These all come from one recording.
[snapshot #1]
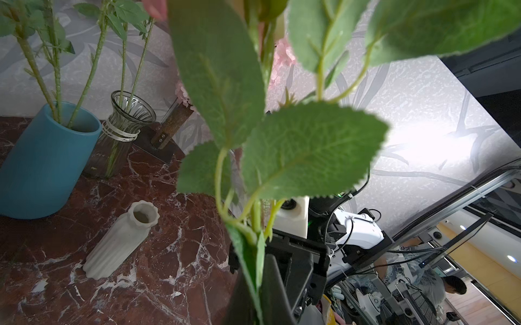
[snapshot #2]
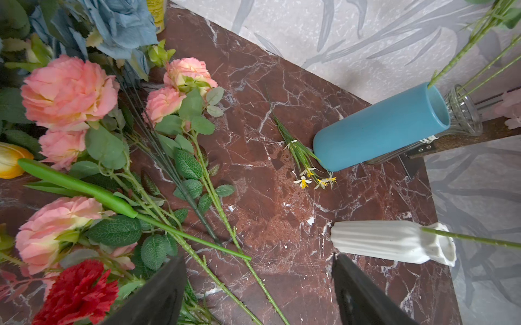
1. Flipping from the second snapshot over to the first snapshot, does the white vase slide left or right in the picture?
Left.
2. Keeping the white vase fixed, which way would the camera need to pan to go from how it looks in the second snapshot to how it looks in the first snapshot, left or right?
Right.
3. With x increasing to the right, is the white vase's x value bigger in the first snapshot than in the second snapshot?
No.
